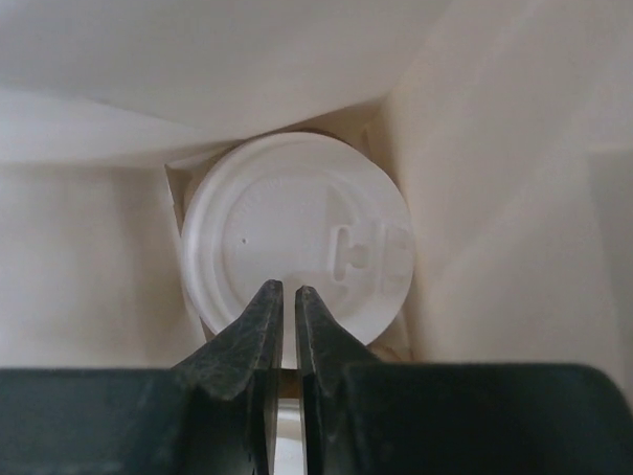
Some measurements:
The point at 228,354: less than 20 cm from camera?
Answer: Yep.
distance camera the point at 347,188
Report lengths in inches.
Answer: 6.7 in.
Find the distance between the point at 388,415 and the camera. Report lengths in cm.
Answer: 3.3 cm.
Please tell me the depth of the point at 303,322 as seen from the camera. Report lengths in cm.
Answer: 10.9 cm.
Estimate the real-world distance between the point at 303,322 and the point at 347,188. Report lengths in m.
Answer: 0.075 m.
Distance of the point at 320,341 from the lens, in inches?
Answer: 3.7 in.
